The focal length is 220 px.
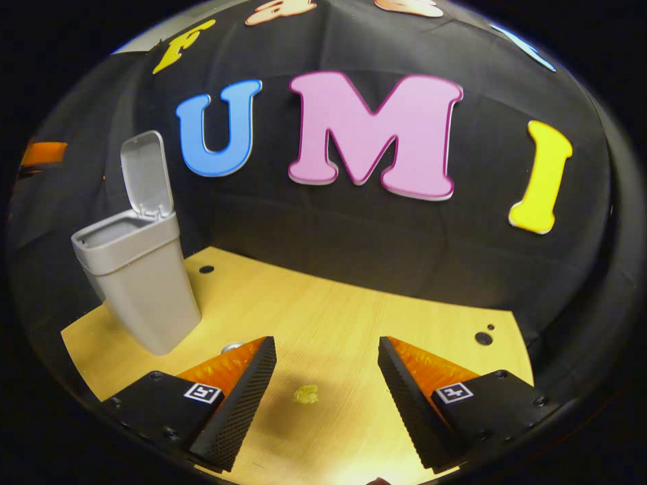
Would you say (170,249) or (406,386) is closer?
(406,386)

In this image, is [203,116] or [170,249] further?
[203,116]

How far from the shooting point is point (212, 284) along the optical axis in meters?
0.571

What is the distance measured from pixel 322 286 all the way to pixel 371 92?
0.545m

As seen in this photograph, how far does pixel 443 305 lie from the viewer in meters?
0.511

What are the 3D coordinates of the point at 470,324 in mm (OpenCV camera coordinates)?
(397, 245, 438)

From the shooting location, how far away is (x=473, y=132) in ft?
0.910

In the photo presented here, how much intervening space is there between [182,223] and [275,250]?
420 mm

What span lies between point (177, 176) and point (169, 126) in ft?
0.694

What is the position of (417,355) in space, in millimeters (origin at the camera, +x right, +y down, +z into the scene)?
(59, 79, 107)

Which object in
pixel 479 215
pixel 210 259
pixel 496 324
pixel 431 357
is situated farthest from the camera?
pixel 210 259

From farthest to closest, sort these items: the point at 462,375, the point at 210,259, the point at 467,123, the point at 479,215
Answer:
the point at 210,259 → the point at 479,215 → the point at 467,123 → the point at 462,375

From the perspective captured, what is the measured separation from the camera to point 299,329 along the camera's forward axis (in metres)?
0.439

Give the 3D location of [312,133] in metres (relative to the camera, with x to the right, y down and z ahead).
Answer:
(-0.021, -0.252, 0.386)

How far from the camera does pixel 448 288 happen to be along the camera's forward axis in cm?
48.2

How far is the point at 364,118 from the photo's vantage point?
1.105 feet

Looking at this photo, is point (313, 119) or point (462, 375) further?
point (313, 119)

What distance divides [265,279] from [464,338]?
1.893 feet

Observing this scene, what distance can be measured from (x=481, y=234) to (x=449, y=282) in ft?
0.548

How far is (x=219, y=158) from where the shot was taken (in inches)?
19.05

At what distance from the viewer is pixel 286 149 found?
0.427m

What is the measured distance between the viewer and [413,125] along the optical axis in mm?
314

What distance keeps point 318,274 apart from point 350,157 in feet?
1.200
